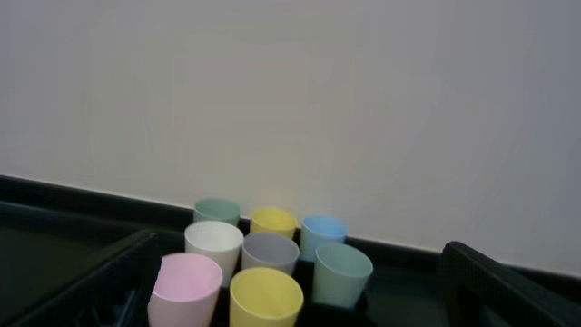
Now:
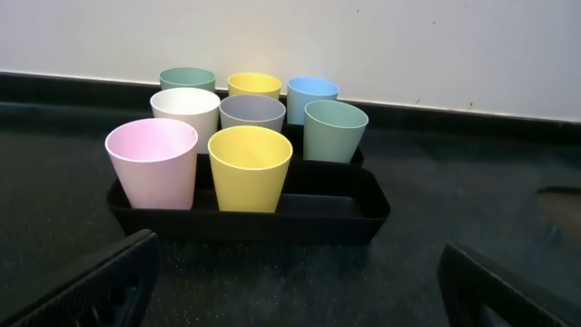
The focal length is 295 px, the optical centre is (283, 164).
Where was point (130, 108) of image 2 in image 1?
[160, 225]
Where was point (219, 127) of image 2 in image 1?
[239, 261]
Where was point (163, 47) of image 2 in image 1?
[200, 180]
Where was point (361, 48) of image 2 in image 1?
[367, 195]
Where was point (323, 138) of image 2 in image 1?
[331, 282]
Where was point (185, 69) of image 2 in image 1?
[216, 201]
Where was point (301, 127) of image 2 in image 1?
[312, 265]
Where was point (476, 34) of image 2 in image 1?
[467, 191]
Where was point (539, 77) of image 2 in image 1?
[532, 232]
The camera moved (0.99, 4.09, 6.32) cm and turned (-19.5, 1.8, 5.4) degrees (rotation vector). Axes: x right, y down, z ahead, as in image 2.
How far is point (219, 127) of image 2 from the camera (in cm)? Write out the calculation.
In image 1: (239, 261)
Lens distortion: small
Corrected for the turn = (239, 261) rotated by (19.5, -1.8, -5.4) degrees = (236, 162)
Shift in y = 162 − 127 = 35 px
Pixels from centre = 162 − 164 = -2 px
Depth = (focal length × move down − pixels from centre × move ahead) / shift = (295 × 4.09 − (-2) × 6.32) / 35 = (1206.55 − (-12.64)) / 35 = 1219.19 / 35 = 34.8 cm
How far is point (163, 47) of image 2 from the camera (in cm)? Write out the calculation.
In image 1: (200, 180)
Lens distortion: small
Corrected for the turn = (200, 180) rotated by (19.5, -1.8, -5.4) degrees = (184, 86)
Shift in y = 86 − 47 = 39 px
Pixels from centre = 86 − 164 = -78 px
Depth = (focal length × move down − pixels from centre × move ahead) / shift = (295 × 4.09 − (-78) × 6.32) / 39 = (1206.55 − (-492.96)) / 39 = 1699.51 / 39 = 43.6 cm
